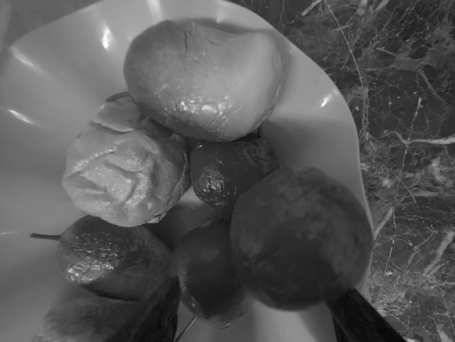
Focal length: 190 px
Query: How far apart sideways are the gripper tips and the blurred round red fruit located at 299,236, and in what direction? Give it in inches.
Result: Right by 0.7in
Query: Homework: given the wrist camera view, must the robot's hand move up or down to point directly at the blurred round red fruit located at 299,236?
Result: Up
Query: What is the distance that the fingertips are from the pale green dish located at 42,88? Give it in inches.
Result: 6.4in
